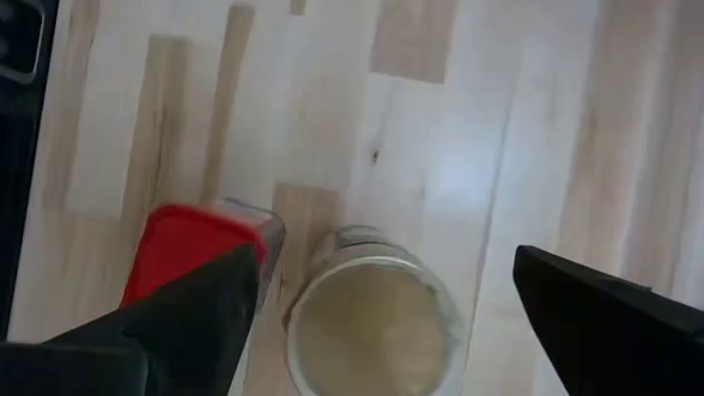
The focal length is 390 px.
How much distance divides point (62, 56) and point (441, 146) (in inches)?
9.34

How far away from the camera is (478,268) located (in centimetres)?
24.2

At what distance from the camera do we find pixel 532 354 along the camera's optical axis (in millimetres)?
244

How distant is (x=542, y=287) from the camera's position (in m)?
0.091

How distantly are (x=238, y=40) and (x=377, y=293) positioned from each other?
184 millimetres

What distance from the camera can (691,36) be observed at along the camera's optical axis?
24.0cm

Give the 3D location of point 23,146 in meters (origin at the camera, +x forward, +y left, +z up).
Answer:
(0.232, 0.198, 0.031)

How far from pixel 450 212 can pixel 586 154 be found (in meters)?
0.093

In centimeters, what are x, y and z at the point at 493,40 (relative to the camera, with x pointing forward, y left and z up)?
(23.8, -8.8, 9.8)

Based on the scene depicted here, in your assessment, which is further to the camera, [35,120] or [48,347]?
[35,120]

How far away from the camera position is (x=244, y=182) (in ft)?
0.779

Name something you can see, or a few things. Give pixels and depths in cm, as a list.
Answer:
- tan cylinder (374,329): 12.7 cm
- red tin (192,250): 15.5 cm

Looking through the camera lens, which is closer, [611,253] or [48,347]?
[48,347]

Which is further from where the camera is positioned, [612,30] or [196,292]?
[612,30]

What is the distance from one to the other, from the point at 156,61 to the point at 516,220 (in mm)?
242

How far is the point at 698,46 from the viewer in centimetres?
24.0

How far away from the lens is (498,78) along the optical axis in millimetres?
239

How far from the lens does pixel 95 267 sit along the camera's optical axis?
0.237m
